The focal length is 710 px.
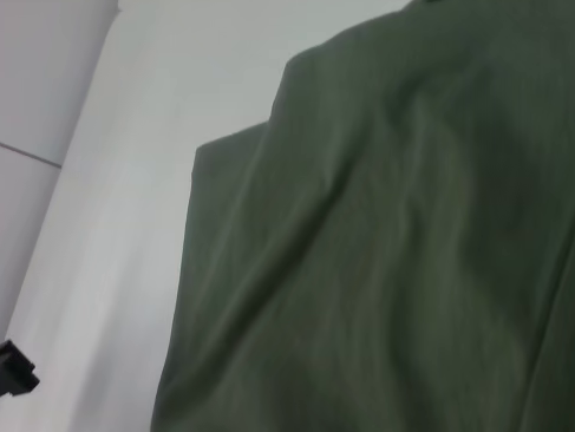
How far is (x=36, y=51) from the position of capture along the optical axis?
2.949 ft

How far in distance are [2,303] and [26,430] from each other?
253 mm

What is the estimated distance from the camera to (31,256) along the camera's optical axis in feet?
2.881

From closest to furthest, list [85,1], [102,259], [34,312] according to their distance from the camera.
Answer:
[102,259], [34,312], [85,1]

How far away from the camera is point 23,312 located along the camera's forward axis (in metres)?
0.791

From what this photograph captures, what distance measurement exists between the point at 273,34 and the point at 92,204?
31.0 centimetres

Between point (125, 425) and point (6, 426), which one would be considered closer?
point (125, 425)

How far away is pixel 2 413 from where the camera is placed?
0.726m

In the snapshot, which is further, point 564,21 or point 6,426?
point 6,426

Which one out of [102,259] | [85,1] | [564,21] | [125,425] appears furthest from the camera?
[85,1]

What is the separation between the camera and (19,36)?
890 mm

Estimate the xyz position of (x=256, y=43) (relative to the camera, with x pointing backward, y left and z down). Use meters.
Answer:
(-0.492, 0.021, -0.119)

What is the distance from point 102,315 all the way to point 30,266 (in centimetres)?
29.9

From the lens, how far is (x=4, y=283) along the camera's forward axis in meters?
0.862

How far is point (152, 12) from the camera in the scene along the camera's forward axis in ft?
2.431

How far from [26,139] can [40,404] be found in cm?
37.4

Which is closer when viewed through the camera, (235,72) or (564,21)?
(564,21)

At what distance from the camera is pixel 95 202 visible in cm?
69.7

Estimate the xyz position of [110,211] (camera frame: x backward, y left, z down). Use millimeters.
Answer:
(-647, 158, -4)

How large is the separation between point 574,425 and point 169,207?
0.373 m

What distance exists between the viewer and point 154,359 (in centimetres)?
46.6

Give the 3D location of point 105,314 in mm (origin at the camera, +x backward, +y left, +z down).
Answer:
(-568, 142, 77)

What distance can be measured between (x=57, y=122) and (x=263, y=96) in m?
0.526
